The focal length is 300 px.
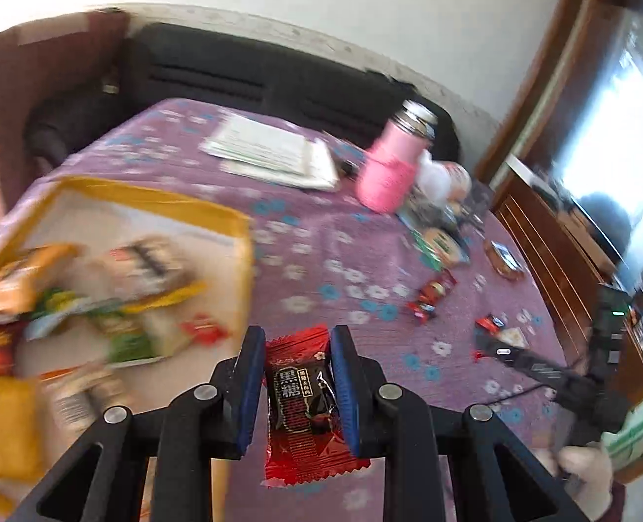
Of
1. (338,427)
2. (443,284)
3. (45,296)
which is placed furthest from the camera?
(443,284)

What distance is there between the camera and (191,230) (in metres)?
0.299

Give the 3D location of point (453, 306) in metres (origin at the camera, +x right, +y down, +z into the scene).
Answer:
(0.184, 0.063, 0.393)

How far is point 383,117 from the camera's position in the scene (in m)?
1.377

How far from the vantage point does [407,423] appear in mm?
65

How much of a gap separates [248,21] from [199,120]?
119.3 centimetres

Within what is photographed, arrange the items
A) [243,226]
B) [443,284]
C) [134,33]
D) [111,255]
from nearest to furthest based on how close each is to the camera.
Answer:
[111,255], [243,226], [443,284], [134,33]

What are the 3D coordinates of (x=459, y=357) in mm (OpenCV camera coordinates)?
(170, 117, 330)

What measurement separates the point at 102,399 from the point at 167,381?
5.5cm

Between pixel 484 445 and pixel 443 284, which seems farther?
pixel 443 284

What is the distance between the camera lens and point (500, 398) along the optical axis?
0.306m

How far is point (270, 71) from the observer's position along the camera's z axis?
119.5 cm

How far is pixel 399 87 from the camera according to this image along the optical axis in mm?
1372

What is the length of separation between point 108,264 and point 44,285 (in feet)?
0.215

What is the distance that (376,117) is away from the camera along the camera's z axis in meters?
1.370

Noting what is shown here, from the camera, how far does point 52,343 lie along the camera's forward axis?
0.160 meters

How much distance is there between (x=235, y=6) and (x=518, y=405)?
1849 mm

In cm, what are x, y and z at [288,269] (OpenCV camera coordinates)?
(-3.5, 1.0, 32.6)

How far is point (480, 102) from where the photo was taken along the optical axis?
1.507m

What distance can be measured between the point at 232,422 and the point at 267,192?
0.339m

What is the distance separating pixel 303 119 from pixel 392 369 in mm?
1289

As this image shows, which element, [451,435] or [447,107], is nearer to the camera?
[451,435]
